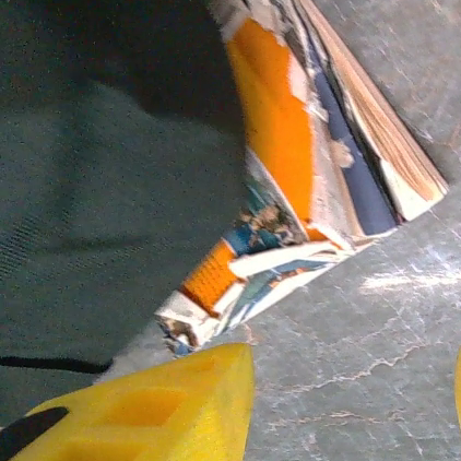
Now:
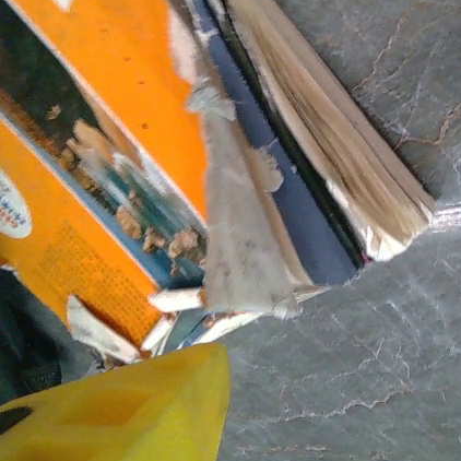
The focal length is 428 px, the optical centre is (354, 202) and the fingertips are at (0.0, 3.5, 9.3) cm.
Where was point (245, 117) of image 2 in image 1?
[332, 121]
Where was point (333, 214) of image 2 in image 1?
[382, 187]
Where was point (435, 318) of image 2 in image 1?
[445, 277]
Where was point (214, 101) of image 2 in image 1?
[317, 108]
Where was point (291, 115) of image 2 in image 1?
[361, 119]
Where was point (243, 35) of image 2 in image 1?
[336, 72]
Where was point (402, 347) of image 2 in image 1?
[420, 305]
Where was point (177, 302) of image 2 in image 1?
[253, 263]
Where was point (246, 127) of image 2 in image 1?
[332, 127]
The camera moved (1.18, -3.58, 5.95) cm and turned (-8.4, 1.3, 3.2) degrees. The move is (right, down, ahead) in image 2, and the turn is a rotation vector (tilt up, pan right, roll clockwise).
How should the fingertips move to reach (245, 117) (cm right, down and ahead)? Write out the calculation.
Same point in image 1: (332, 121)
Lens distortion: small
Corrected for the turn = (332, 121) rotated by (8.4, -1.3, -3.2) degrees = (315, 55)
Disparity in x = 315 - 245 = 70 px
Pixels from centre = 315 - 354 = -39 px
Depth = (focal length × move right - pixels from centre × move ahead) / disparity = (428 × 1.18 - (-39) × 5.95) / 70 = (505.04 - (-232.05)) / 70 = 737.09 / 70 = 10.5 cm
Right of the camera = (x - centre x) × depth / focal length = (245 - 354) × 10.5 / 428 = -2.7 cm
Down from the camera = (y - centre y) × depth / focal length = (117 - 202) × 10.5 / 428 = -2.1 cm
From the fingertips = (right, down, depth) - fingertips = (-2.7, -2.1, 10.5) - (0.0, 3.5, 9.3) = (-2.7, -5.6, 1.2) cm
Between the fingers? no
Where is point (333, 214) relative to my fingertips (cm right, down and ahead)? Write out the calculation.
Same point in image 1: (382, 187)
Lens distortion: small
Corrected for the turn = (382, 187) rotated by (8.4, -1.3, -3.2) degrees = (370, 122)
Disparity in y = 122 - 214 = -92 px
Pixels from centre = 122 - 202 = -80 px
Depth = (focal length × move down - pixels from centre × move ahead) / disparity = (428 × (-3.58) - (-80) × 5.95) / (-92) = (-1532.24 - (-476)) / (-92) = -1056.24 / (-92) = 11.5 cm
Right of the camera = (x - centre x) × depth / focal length = (333 - 354) × 11.5 / 428 = -0.6 cm
Down from the camera = (y - centre y) × depth / focal length = (214 - 202) × 11.5 / 428 = 0.3 cm
From the fingertips = (right, down, depth) - fingertips = (-0.6, 0.3, 11.5) - (0.0, 3.5, 9.3) = (-0.6, -3.2, 2.2) cm
Between the fingers? no
